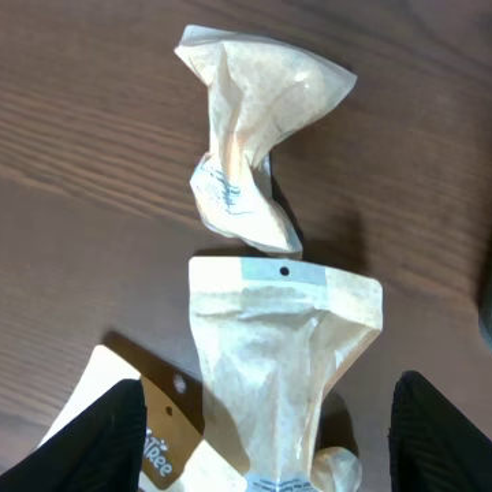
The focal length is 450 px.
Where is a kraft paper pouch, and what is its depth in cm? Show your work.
Position in the image: (275, 86)
Edge pixels: (213, 230), (273, 40)
Apparent size = sqrt((273 - 213)^2 + (230 - 40)^2) = 199 px
Actual size: about 15.7 cm
Distance from the camera = focal length * actual size / apparent size = 450 * 15.7 / 199 = 35.5 cm
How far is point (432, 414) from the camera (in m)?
0.07
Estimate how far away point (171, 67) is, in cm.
39.3
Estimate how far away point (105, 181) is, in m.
0.39
